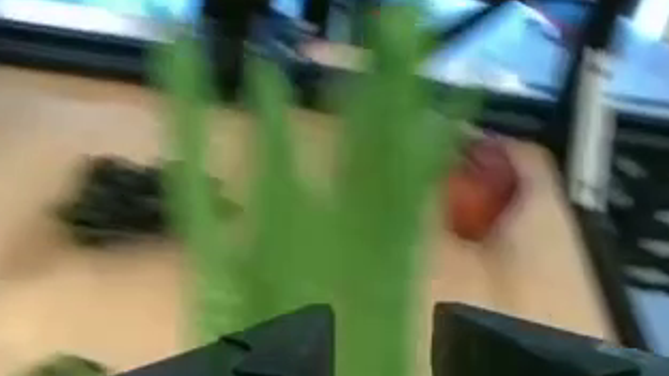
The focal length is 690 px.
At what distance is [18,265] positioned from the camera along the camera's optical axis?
530 mm

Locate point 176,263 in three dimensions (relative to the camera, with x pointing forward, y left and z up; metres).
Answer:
(0.557, 0.129, -0.062)

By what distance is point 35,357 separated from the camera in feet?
1.496

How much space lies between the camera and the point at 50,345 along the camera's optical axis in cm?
46.9

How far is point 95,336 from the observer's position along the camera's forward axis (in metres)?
0.479

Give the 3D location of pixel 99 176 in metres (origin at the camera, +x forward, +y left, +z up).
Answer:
(0.561, 0.192, 0.009)

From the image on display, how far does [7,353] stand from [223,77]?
1.307 ft

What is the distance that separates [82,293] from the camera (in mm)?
512

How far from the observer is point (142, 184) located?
55.5cm

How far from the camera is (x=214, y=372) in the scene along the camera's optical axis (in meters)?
0.069

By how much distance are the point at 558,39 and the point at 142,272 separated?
0.510 meters

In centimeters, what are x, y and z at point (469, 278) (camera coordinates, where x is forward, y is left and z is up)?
(59.3, -11.4, -7.8)

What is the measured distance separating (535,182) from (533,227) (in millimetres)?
87

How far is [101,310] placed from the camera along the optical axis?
50.2cm

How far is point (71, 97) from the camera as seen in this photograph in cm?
76.8

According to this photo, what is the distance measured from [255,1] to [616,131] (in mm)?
431
